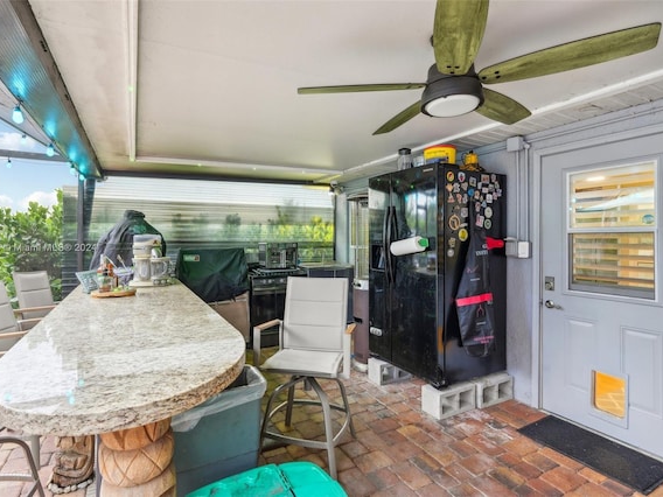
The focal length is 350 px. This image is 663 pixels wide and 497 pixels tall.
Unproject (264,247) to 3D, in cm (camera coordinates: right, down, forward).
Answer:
(-107, -1, 545)

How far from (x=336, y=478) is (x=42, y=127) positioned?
3.27 m

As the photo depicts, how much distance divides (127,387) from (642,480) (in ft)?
9.69

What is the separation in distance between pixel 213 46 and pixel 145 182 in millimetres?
3674

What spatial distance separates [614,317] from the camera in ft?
8.61

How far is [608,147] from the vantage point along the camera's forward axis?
2.65 m

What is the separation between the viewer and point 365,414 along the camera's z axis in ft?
9.48

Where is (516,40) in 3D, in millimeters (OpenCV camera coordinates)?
(917, -1035, 1751)

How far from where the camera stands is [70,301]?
7.32ft

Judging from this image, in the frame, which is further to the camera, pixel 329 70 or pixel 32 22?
pixel 329 70

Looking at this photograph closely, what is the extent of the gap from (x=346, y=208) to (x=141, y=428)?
5.06 metres

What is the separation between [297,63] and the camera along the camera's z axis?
6.28 feet

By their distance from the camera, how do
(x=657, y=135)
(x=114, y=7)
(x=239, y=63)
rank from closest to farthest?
(x=114, y=7) < (x=239, y=63) < (x=657, y=135)

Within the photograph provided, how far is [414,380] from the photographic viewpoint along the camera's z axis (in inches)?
141

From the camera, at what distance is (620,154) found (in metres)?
2.59

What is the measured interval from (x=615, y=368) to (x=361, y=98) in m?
2.69

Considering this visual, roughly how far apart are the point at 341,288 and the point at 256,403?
1160 millimetres

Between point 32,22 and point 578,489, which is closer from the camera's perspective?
point 32,22

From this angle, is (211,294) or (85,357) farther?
(211,294)

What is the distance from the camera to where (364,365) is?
3.83 meters

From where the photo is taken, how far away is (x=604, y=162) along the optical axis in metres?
2.68

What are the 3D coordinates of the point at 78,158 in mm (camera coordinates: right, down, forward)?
(-2607, -932, 3492)

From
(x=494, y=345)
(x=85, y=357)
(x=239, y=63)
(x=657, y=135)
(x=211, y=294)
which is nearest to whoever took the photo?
(x=85, y=357)
